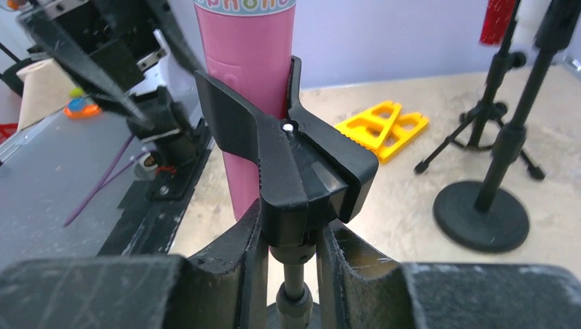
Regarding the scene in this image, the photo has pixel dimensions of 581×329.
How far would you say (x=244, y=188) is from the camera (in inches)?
6.46

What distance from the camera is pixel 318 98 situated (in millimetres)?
662

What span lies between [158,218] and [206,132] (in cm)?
20.8

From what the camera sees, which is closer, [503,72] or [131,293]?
[131,293]

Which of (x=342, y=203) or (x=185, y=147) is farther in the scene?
(x=185, y=147)

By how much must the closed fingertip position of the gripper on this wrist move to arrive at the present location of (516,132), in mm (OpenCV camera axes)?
(213, -60, 134)

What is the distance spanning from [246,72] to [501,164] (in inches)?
12.09

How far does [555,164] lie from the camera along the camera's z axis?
42.9cm

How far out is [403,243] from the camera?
1.252 ft

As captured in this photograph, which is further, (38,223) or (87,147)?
(87,147)

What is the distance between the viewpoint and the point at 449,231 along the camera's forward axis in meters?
0.37

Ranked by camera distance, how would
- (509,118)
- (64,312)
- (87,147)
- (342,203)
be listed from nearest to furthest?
(64,312) → (342,203) → (509,118) → (87,147)

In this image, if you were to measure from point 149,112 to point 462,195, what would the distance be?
47.3 centimetres

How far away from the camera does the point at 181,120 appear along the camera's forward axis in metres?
0.49

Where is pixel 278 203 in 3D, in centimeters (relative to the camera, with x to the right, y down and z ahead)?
(-0.5, 0.9, 7.8)

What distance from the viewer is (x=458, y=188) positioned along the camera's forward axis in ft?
1.34

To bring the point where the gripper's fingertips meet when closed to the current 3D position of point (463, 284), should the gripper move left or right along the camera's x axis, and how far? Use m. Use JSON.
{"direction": "right", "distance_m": 0.021}

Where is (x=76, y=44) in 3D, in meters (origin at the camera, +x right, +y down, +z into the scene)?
(-0.191, -0.108, 0.256)

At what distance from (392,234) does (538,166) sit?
22.7 cm

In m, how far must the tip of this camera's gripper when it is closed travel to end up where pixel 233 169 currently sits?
0.04

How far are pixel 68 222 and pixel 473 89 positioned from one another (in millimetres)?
789

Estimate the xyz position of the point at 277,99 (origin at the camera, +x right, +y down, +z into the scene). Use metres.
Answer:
(-0.008, -0.031, 0.133)

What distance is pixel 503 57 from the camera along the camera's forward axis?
0.35m

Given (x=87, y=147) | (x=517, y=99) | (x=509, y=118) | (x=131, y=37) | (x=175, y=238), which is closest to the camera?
(x=131, y=37)

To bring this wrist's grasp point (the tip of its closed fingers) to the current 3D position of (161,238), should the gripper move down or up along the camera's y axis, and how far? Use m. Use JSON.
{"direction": "down", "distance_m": 0.080}

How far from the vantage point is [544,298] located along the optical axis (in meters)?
0.03

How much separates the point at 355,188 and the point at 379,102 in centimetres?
55.7
